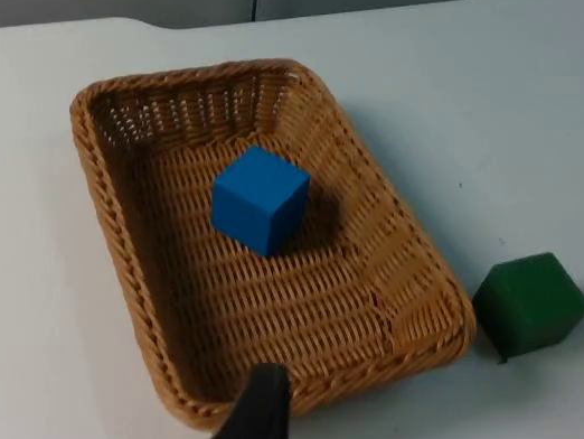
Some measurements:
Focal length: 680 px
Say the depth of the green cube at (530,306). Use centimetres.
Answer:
45.8
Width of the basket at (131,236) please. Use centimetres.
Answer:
20.0
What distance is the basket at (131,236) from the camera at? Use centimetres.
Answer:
44.5
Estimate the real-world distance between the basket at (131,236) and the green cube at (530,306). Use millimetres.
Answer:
267
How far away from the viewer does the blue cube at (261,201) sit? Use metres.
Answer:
0.472
